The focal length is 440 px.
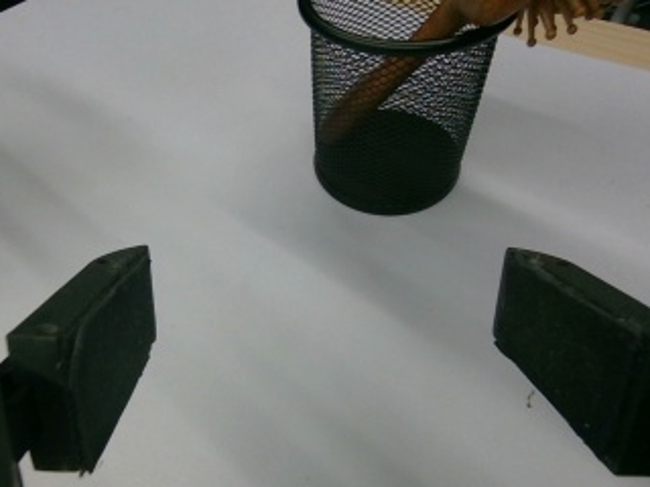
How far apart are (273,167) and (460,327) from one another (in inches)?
5.47

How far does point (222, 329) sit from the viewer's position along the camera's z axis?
0.664ft

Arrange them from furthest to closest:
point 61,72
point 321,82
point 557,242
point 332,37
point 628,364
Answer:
point 61,72
point 557,242
point 321,82
point 332,37
point 628,364

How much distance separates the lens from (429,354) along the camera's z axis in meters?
0.19

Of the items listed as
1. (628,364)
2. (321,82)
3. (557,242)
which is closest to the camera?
(628,364)

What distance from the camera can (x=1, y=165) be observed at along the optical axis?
27.5 centimetres

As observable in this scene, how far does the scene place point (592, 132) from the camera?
0.891 ft

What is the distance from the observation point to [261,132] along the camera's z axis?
0.28 meters

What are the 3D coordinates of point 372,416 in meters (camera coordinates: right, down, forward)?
(0.019, 0.069, 0.179)

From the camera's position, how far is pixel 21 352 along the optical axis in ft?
0.19

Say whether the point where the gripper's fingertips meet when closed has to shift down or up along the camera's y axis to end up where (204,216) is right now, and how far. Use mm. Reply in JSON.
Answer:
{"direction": "up", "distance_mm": 22}

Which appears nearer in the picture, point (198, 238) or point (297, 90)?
point (198, 238)

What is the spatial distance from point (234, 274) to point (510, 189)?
0.508ft

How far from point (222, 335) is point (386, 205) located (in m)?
0.11

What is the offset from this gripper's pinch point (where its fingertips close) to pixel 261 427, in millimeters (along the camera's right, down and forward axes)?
(-25, 68, 64)

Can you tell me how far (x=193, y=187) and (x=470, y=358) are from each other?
17.4cm

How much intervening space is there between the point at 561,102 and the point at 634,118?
0.131 ft

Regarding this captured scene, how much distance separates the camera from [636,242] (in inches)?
8.88

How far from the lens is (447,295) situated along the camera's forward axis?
0.21 metres

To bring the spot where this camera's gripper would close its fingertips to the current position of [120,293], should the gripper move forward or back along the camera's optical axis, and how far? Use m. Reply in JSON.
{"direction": "back", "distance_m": 0.038}

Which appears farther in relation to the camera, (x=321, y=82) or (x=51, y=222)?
(x=51, y=222)

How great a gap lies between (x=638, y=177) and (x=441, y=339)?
14.9 centimetres

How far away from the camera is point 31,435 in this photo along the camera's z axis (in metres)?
0.06

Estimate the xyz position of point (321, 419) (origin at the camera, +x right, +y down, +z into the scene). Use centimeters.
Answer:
(-0.2, 7.1, 17.8)

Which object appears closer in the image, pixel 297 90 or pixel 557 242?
pixel 557 242

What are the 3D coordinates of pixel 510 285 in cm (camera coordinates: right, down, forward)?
(3.8, 0.8, 9.4)

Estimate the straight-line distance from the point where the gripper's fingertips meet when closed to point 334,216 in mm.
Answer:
131
